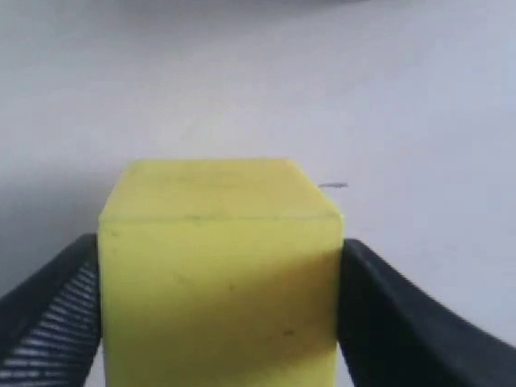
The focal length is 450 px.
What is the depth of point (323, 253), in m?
0.110
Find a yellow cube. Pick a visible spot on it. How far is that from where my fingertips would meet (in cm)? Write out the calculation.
Where the fingertips would meet: at (227, 269), depth ≈ 12.0 cm
Yellow cube: at (219, 251), depth ≈ 10.8 cm
Forward = object depth − fingertip depth = 10.8 − 12.0 = -1.2 cm
Right of the fingertips ≈ -0.2 cm
Down from the fingertips ≈ -0.7 cm
Distance = √(forward² + right² + down²) = √((-1.2)² + (-0.2)² + (-0.7)²) = 1.4 cm
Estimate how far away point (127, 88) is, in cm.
18.4
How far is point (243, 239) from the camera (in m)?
0.108
